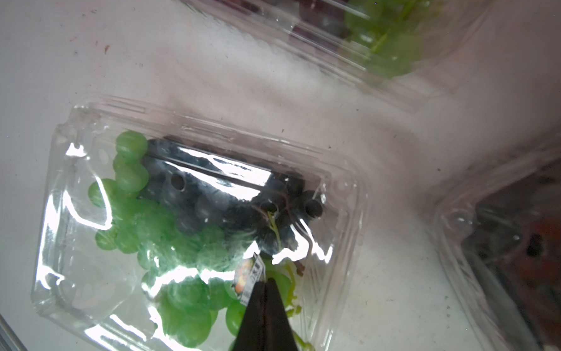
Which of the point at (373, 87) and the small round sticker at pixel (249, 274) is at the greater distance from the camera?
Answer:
point at (373, 87)
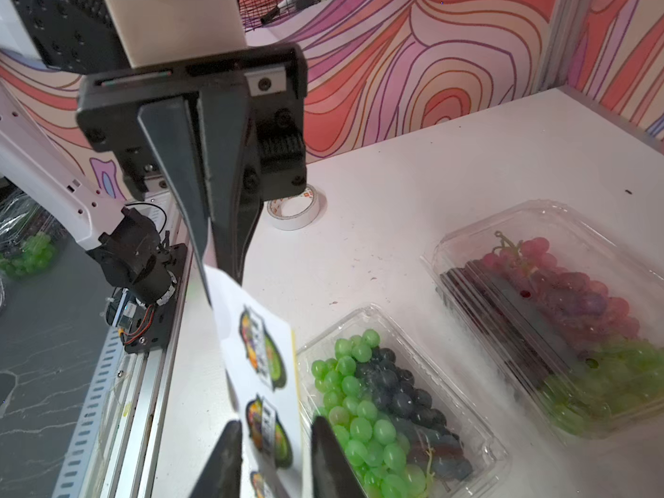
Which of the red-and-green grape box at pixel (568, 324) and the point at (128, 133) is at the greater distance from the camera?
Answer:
red-and-green grape box at pixel (568, 324)
